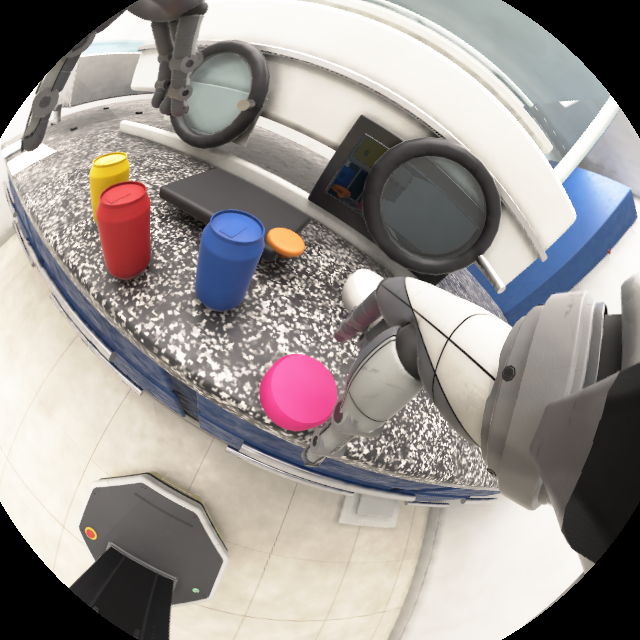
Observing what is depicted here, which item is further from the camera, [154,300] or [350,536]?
[350,536]

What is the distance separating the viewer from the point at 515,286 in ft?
3.89

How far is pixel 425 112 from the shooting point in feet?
0.76

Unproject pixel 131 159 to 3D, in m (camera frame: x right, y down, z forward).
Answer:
(-0.440, -0.375, 0.283)

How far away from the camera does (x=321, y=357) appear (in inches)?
10.40

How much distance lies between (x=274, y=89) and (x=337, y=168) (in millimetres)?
225

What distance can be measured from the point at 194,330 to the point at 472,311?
228 mm

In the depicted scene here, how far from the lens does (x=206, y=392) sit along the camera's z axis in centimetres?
18.9

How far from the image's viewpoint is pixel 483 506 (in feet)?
2.44

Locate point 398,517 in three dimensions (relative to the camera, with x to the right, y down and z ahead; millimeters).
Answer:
(491, 1236, 934)

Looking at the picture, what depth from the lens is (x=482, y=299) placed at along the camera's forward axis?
973mm

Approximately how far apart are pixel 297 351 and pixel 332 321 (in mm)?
78

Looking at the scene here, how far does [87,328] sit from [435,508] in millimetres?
1964

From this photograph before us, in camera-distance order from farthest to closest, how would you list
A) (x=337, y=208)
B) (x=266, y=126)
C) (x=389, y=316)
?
(x=266, y=126)
(x=337, y=208)
(x=389, y=316)

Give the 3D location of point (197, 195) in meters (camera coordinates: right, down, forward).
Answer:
(-0.175, -0.178, 0.249)

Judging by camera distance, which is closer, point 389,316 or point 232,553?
point 389,316

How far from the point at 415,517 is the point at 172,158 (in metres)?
2.08

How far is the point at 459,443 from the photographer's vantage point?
0.980 ft

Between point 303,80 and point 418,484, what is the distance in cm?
94.0

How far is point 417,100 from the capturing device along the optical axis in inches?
8.67

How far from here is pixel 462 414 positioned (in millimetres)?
51

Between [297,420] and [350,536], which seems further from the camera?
[350,536]

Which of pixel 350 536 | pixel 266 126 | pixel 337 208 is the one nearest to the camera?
pixel 337 208
